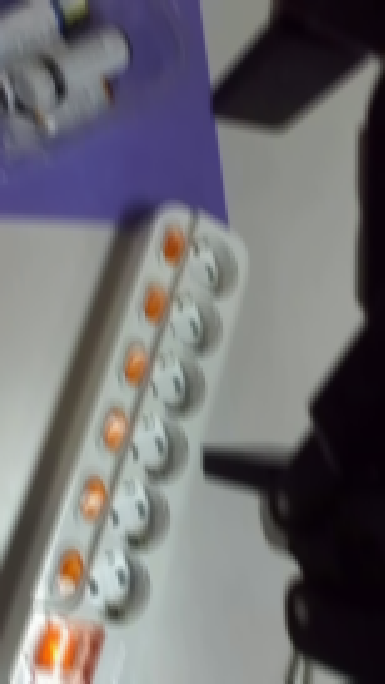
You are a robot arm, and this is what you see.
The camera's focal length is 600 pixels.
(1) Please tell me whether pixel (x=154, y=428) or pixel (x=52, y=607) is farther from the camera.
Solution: pixel (x=154, y=428)
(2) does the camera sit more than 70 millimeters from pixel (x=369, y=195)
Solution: yes
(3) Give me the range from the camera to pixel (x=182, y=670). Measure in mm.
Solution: 383 millimeters
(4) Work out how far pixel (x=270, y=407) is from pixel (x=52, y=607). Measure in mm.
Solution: 224 millimeters
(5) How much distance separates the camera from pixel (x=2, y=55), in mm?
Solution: 366 millimeters
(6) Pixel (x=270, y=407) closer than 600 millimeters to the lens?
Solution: yes
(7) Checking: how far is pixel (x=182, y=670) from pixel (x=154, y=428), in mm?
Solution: 165 millimeters
